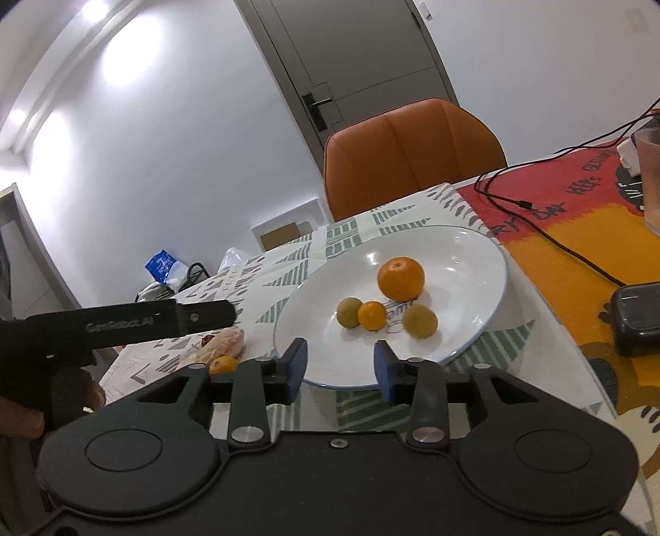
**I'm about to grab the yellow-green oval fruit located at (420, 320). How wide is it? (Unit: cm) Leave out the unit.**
2.7

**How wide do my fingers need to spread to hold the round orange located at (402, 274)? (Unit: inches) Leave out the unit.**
1.7

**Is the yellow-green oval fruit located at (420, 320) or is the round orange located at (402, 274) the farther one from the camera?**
round orange

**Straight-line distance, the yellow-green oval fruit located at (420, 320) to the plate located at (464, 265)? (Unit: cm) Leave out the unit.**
7.7

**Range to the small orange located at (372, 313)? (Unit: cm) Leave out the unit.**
25.9

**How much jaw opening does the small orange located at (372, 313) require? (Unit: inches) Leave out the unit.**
1.0

